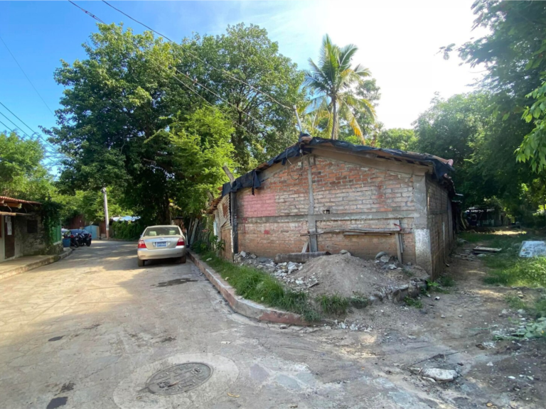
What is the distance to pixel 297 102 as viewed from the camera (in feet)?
65.8

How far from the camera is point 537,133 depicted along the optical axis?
390 cm

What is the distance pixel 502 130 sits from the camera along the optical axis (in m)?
11.1

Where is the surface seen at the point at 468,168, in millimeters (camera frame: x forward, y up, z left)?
(20770, 2342, -12714)

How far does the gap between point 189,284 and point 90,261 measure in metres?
8.92

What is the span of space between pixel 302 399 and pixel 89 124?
17.1 metres

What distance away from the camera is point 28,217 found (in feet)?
55.5

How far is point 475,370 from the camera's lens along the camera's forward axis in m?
3.25

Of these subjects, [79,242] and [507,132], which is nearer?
[507,132]

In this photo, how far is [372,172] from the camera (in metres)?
6.91

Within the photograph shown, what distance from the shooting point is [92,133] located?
15.9 meters

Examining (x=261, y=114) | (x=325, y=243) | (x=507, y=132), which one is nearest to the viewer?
(x=325, y=243)

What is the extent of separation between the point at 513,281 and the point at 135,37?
20.6 metres

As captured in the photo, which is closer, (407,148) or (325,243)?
(325,243)

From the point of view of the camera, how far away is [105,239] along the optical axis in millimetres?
36384

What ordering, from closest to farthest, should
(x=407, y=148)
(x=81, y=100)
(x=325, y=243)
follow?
(x=325, y=243) < (x=81, y=100) < (x=407, y=148)

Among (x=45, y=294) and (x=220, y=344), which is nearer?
(x=220, y=344)

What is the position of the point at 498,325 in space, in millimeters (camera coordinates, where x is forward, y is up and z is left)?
(4404, -1674, -3120)

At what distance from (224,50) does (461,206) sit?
64.8 ft

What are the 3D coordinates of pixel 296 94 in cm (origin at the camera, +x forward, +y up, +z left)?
(2033, 698, -152)

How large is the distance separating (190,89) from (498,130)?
564 inches

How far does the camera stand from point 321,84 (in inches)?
663

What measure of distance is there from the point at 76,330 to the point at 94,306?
1537 mm
